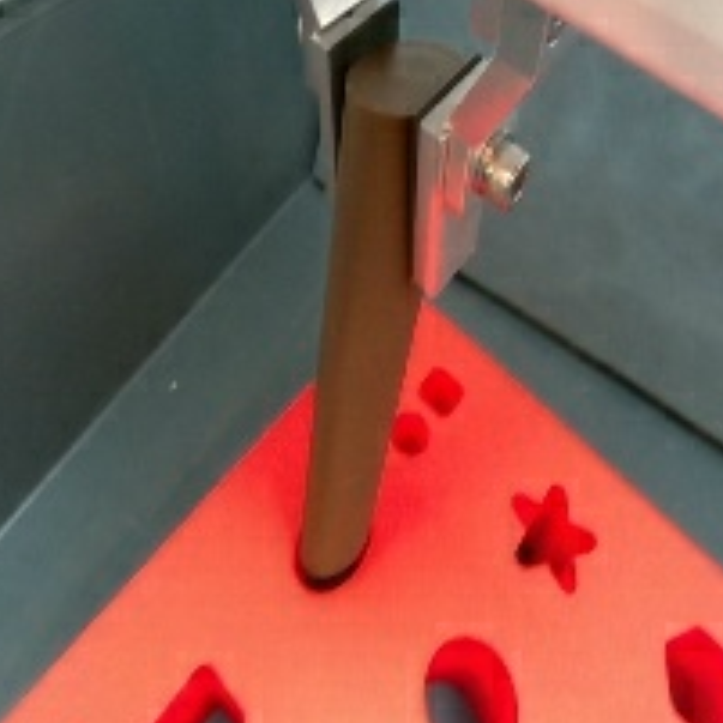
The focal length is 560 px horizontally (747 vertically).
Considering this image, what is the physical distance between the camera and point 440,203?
121 mm

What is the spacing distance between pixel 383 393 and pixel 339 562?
72mm

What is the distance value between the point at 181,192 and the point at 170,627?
185 mm

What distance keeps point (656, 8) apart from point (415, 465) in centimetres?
20.0

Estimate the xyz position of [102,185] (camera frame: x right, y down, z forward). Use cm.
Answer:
(-12.9, -6.6, 27.7)

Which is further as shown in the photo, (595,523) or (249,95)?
(249,95)

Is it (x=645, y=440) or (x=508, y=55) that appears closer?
(x=508, y=55)

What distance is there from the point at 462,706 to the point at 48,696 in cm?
16.1

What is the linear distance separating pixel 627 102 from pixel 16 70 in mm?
323

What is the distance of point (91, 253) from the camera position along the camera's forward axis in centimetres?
28.2

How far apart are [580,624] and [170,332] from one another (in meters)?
0.247

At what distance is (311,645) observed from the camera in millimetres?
213

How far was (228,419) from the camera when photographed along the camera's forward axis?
31.2cm

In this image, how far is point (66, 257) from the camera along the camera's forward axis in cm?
27.1

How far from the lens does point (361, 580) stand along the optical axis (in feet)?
0.744

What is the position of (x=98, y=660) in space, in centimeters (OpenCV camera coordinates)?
(-9.4, 8.1, 20.4)

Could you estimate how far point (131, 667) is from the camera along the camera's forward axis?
204 mm

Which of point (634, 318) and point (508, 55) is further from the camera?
point (634, 318)

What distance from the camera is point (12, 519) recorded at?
275mm

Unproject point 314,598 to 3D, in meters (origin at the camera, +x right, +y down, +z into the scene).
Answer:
(-0.018, 0.069, 0.222)

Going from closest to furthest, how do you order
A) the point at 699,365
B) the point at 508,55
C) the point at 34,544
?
the point at 508,55 → the point at 34,544 → the point at 699,365

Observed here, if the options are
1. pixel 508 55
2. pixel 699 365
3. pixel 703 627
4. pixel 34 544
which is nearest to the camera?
pixel 508 55

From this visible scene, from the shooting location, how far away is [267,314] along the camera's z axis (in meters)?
0.349
